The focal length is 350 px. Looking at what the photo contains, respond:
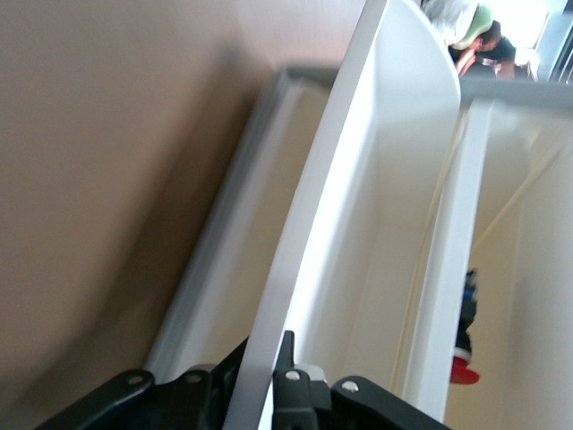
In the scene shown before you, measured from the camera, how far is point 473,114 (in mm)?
223

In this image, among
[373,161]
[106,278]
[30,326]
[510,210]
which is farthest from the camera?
[510,210]

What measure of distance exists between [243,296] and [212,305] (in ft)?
0.07

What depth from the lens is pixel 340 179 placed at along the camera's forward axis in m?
0.23

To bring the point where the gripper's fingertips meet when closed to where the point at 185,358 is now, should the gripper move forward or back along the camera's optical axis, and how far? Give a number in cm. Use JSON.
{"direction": "forward", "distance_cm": 3.2}

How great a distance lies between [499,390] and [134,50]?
0.972ft

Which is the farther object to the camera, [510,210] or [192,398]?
[510,210]

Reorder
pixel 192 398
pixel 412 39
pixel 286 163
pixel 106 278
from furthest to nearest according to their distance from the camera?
pixel 286 163, pixel 412 39, pixel 106 278, pixel 192 398

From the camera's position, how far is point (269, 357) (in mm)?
114

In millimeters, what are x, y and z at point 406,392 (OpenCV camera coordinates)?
(61, 89, 177)

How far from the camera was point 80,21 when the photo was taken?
0.396 feet

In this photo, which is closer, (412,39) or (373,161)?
(412,39)

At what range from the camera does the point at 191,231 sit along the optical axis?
21.2 centimetres

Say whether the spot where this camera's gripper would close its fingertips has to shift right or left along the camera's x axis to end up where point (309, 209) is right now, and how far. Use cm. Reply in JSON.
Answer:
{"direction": "right", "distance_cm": 1.8}

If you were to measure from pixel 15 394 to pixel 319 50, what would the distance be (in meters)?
0.34

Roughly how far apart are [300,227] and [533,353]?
190mm

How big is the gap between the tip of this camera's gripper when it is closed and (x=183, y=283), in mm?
75

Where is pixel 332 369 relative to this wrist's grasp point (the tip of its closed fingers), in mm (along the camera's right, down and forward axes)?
(43, 51, 95)

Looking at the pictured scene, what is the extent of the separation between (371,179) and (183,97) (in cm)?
15.4

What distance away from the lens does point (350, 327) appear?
0.28 m

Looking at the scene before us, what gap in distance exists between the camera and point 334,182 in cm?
22.0

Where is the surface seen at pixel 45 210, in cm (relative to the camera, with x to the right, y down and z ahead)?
(-8.8, -0.3, 12.5)

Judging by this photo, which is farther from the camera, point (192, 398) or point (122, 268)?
point (122, 268)

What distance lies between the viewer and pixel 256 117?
24.6cm

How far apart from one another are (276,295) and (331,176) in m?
0.05

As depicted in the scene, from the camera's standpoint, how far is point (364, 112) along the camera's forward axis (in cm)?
23.0

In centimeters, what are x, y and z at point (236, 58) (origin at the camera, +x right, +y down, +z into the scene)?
(-3.3, -10.0, 21.5)
